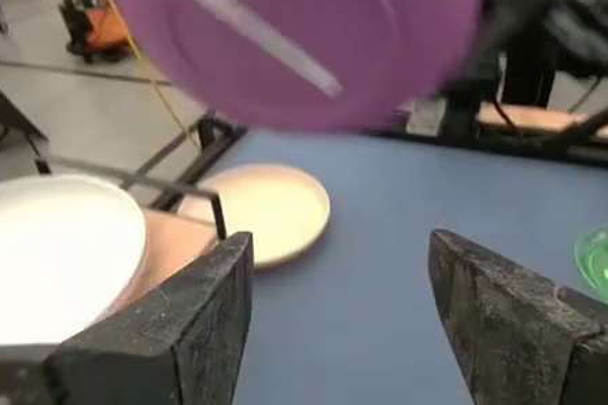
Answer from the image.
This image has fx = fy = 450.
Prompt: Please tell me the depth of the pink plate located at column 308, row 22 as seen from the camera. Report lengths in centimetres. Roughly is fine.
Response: 22 centimeters

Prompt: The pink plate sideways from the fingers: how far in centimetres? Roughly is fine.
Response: 1 centimeter to the left

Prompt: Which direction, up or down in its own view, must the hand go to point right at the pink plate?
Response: Up

